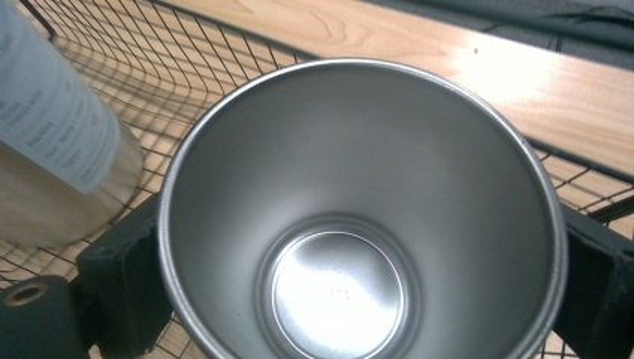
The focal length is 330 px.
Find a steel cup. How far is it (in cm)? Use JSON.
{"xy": [359, 217], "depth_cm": 11.3}
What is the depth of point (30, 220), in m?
0.15
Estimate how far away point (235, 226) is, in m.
0.09
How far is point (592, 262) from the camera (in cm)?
6.3
